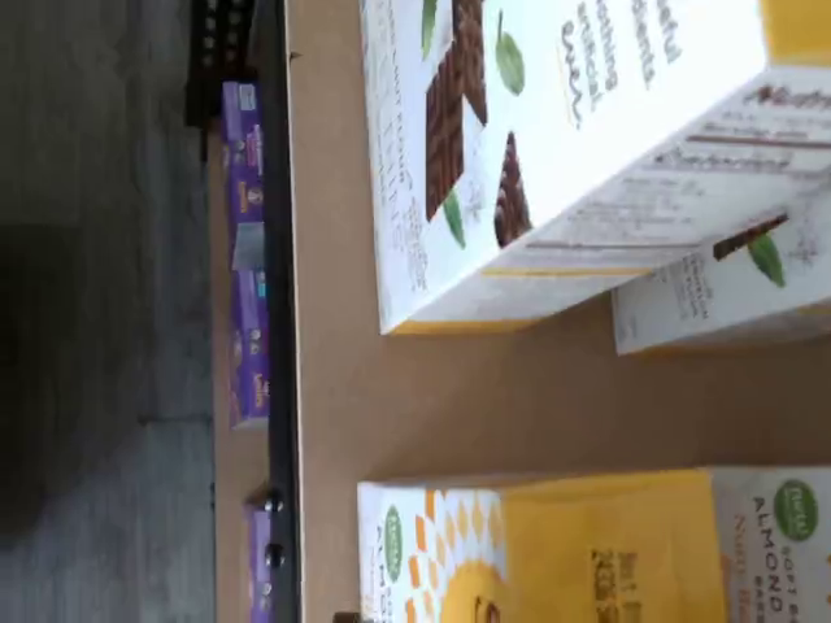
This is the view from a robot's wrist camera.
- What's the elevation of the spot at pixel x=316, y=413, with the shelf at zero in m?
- 0.000 m
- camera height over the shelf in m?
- 0.265 m
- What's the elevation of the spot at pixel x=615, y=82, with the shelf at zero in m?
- 0.164 m
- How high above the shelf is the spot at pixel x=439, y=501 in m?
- 0.097 m
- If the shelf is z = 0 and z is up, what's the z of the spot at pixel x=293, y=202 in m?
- 0.000 m
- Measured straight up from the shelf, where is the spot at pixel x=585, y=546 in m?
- 0.135 m
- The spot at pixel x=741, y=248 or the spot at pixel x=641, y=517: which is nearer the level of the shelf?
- the spot at pixel x=741, y=248
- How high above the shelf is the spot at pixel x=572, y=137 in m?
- 0.149 m
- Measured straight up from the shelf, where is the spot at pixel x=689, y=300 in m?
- 0.048 m
